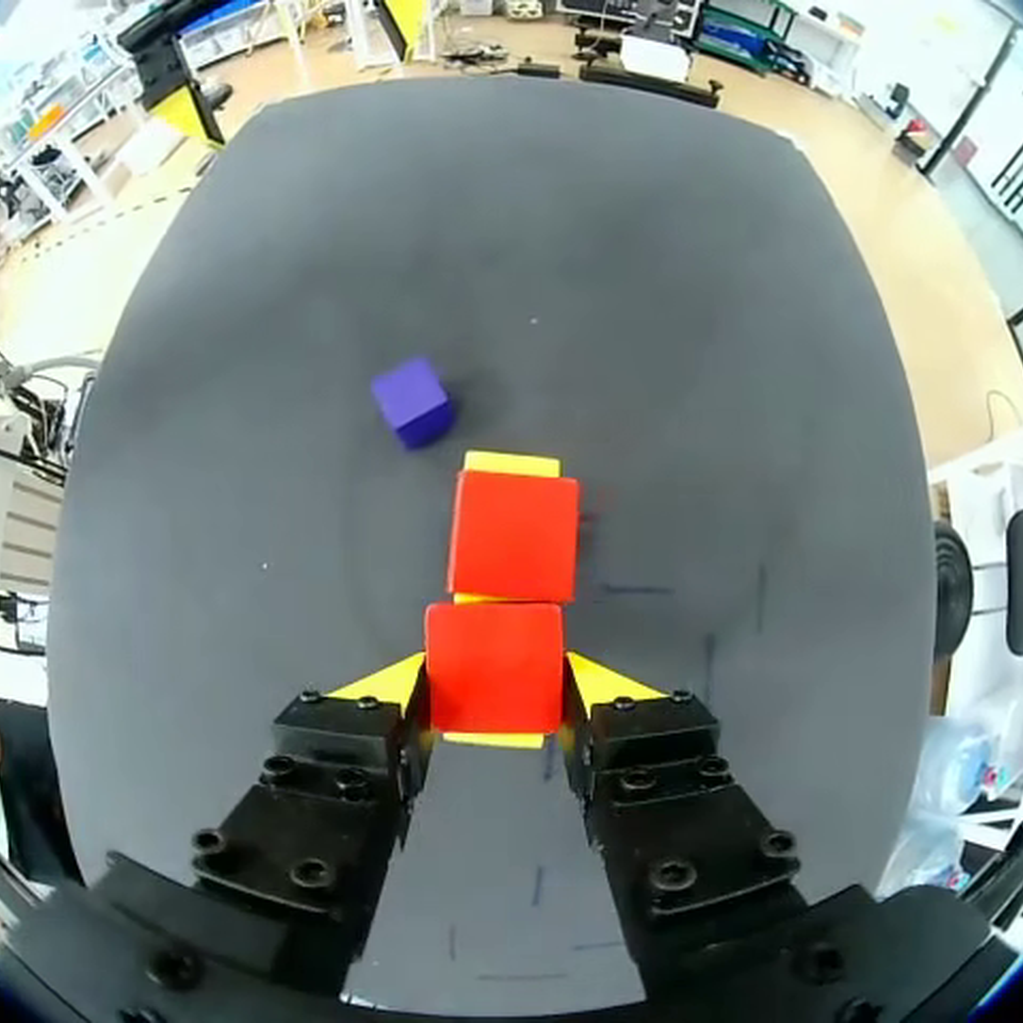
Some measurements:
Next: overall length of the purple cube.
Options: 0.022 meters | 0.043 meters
0.043 meters
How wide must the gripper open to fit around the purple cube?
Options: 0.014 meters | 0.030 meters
0.030 meters
